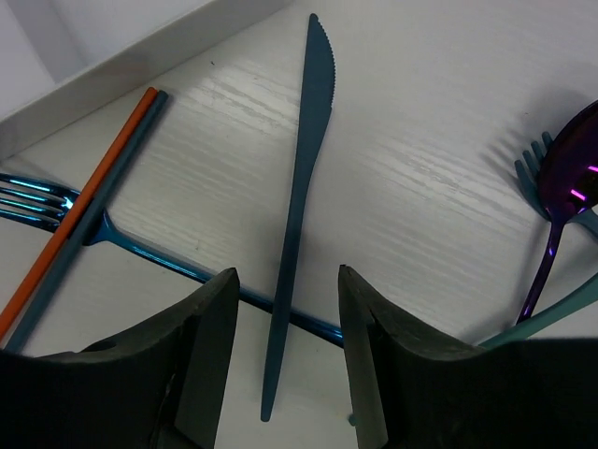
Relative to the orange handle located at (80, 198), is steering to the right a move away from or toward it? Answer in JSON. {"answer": "away from"}
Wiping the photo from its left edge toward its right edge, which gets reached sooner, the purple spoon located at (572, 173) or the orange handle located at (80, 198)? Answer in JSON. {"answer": "the orange handle"}
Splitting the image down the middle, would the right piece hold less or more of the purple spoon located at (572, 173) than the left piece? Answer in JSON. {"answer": "more"}
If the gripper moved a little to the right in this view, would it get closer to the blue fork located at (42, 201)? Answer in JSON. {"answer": "no"}
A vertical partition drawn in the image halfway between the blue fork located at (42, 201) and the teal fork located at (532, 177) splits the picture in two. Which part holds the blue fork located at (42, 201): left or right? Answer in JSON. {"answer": "left"}
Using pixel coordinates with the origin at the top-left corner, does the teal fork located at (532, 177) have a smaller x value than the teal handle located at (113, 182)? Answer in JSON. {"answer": "no"}
